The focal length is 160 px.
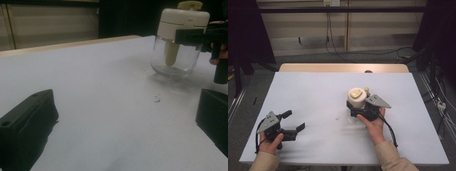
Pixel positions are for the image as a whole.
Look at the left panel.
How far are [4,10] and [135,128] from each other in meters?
1.452

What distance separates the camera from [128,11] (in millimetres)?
1419

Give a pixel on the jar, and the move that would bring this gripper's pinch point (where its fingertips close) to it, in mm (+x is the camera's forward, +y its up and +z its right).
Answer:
[171,52], offset (164, 67, 95)

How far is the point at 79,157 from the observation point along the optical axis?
162 millimetres

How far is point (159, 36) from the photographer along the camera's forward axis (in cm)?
28.9

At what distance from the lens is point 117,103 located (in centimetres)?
24.9

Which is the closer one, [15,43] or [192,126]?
[192,126]

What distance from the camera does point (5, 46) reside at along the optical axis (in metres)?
1.280

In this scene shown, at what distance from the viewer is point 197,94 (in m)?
0.305

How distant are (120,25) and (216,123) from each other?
1.592 meters

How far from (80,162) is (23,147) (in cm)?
11.0

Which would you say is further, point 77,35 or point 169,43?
point 77,35

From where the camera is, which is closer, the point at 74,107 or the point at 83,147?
the point at 83,147

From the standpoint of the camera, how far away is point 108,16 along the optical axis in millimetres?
1624

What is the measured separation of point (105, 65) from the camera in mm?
368

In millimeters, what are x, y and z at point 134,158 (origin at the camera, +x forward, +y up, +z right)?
(170, -81, 23)

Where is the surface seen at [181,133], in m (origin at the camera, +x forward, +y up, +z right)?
(0.211, -0.065, 0.091)

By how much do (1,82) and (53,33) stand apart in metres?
1.432
